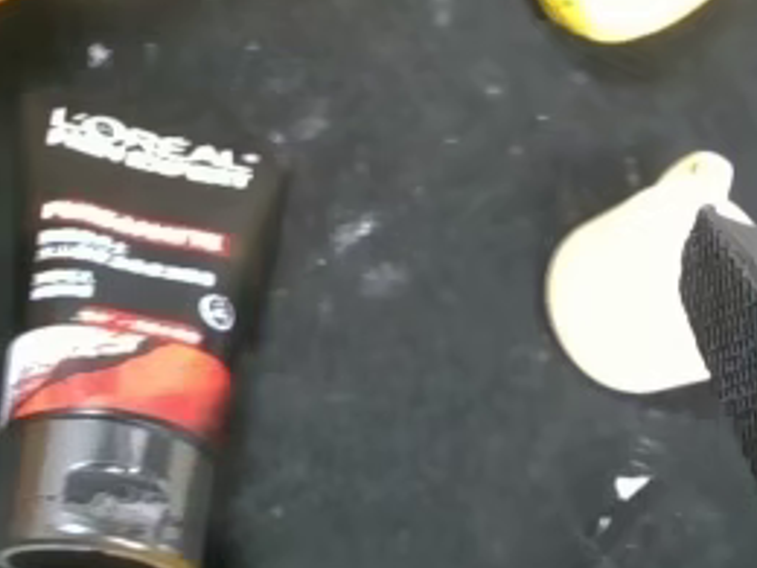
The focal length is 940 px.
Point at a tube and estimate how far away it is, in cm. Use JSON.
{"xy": [149, 205], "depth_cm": 24.2}
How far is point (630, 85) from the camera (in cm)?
32.2
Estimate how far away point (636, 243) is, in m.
0.26
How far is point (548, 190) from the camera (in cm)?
30.2
